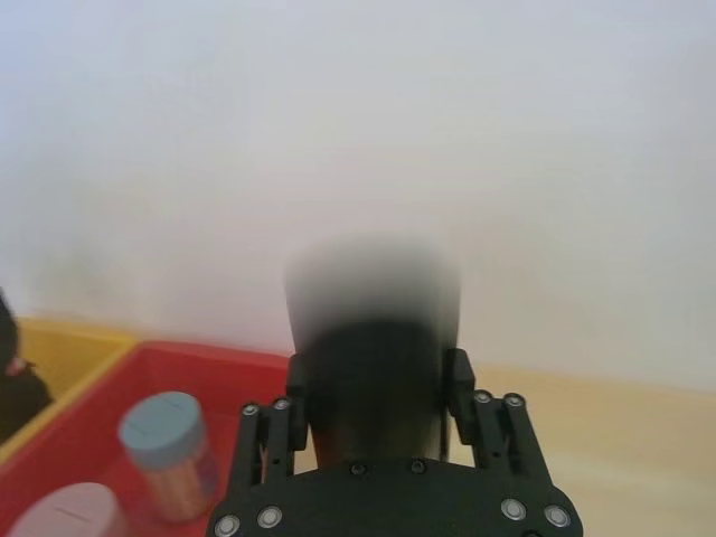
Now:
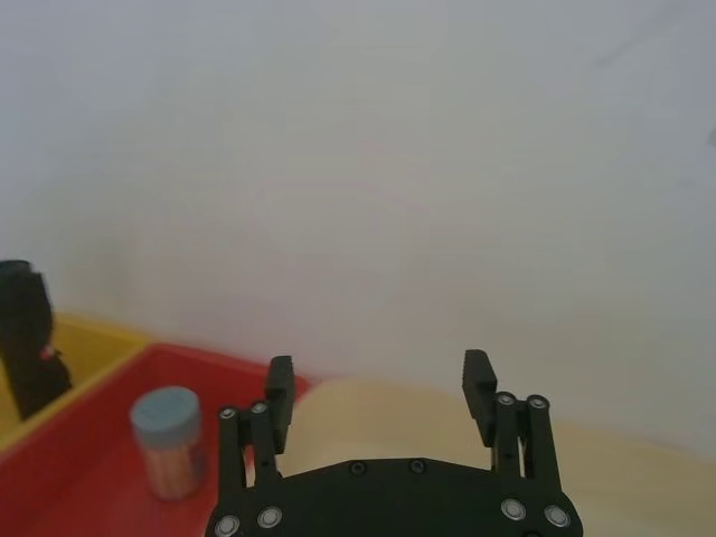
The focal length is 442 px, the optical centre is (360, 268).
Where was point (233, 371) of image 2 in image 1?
[237, 366]
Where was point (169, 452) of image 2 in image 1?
[171, 470]
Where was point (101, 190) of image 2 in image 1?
[60, 172]
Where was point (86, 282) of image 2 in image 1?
[58, 282]
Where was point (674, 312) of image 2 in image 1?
out of view
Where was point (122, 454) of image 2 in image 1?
[117, 475]
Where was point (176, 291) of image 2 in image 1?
[161, 281]
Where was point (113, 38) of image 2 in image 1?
out of view
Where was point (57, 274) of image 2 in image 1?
[23, 276]
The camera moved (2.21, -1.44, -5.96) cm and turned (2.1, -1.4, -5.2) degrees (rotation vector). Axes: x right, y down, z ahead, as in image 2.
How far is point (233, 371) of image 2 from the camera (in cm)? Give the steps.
In image 1: (237, 366)
Lens distortion: small
Corrected for the turn = (237, 366) rotated by (-2.1, 1.4, 5.2) degrees = (238, 371)
Disparity in x = 238 - 233 = 5 px, too small to triangulate
Depth by eye ~ 43.7 cm
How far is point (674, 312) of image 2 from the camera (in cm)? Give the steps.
In image 1: out of view, so can't triangulate
Depth by eye ~ 30.5 cm
